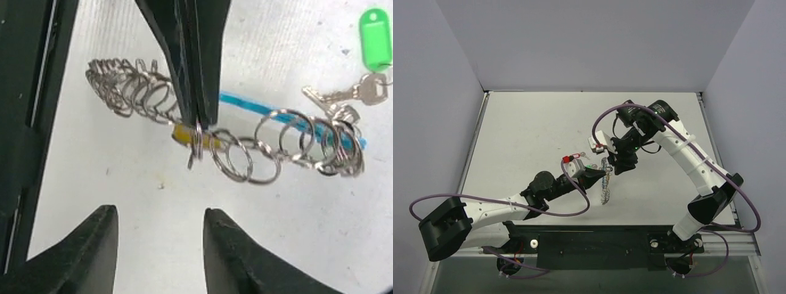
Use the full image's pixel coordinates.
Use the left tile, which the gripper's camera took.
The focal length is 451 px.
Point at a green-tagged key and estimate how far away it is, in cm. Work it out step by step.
Location: (374, 40)
Endpoints: (373, 7), (379, 72)
Apparent size = √((379 − 373)² + (72 − 7)²) = 65 px
Real size ≈ 5.1 cm
Depth = focal length × real size / apparent size = 451 × 5.1 / 65 = 35.4 cm
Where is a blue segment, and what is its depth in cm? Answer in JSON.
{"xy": [256, 107], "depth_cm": 37.8}
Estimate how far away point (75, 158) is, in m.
0.403
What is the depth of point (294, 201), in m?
0.394
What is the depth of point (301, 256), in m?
0.405
